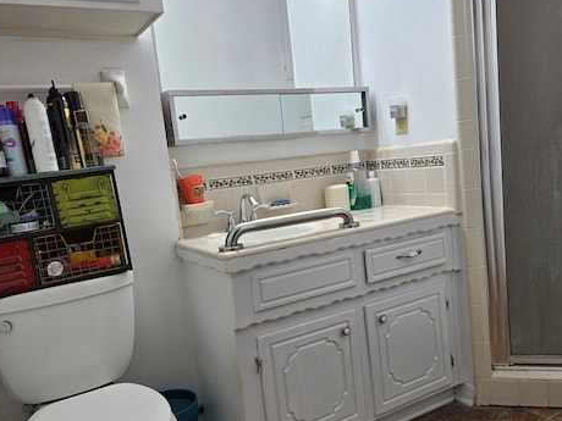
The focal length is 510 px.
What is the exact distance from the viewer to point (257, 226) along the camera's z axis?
1.53 meters

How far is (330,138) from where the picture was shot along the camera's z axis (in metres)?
2.29

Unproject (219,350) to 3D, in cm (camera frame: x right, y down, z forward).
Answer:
(-20, 47, 168)

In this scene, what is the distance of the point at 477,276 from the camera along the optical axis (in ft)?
6.50

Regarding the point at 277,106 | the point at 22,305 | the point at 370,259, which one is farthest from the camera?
the point at 277,106

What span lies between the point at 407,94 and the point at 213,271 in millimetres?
1140

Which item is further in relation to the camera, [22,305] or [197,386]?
[197,386]

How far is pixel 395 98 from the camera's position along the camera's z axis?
219 centimetres

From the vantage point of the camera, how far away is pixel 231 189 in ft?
6.73

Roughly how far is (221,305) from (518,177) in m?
1.27

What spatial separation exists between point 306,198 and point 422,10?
88 centimetres

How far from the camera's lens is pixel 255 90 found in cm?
208

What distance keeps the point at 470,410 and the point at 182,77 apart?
68.1 inches

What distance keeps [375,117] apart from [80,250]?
1.40 meters

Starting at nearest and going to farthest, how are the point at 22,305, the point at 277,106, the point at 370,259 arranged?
1. the point at 22,305
2. the point at 370,259
3. the point at 277,106

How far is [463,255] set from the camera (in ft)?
6.54

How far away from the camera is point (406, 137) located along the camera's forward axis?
2.19m

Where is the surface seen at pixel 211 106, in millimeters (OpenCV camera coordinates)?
(-264, -397, 1996)

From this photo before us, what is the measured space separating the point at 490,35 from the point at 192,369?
5.51ft

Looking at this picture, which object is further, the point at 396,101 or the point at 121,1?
the point at 396,101

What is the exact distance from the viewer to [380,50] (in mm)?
2254

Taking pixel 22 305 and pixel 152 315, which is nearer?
pixel 22 305

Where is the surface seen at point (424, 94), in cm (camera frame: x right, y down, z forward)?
(58, -47, 207)
